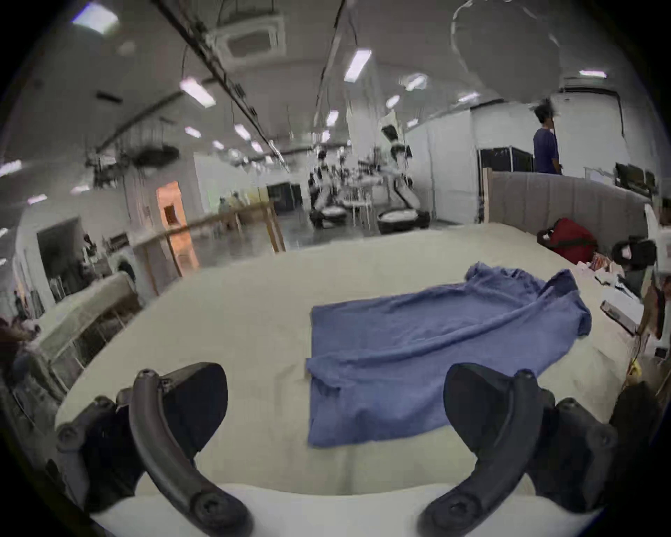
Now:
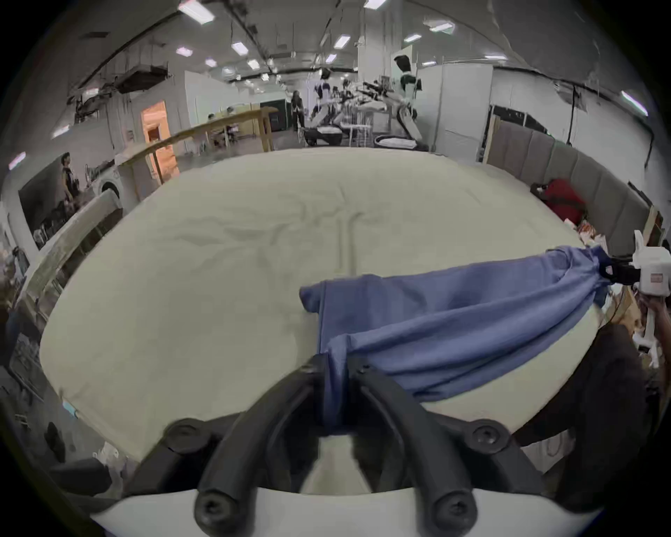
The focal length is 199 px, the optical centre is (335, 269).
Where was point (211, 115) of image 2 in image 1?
[222, 199]
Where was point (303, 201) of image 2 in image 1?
[307, 342]
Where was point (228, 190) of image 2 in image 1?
[234, 313]
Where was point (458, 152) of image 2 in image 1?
[458, 211]
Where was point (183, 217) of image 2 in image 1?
[192, 346]
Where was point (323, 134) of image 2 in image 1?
[327, 216]
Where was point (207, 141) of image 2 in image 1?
[220, 224]
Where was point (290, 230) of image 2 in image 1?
[295, 388]
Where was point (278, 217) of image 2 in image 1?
[283, 367]
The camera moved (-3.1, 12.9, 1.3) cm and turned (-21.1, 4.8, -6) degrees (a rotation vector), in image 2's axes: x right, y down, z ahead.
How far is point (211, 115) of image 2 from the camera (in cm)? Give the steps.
Same point in image 1: (222, 199)
Lens distortion: too large to triangulate
Depth ≈ 402.9 cm
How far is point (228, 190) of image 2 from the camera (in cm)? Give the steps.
Same point in image 1: (234, 313)
Lens distortion: too large to triangulate
Depth ≈ 47.6 cm
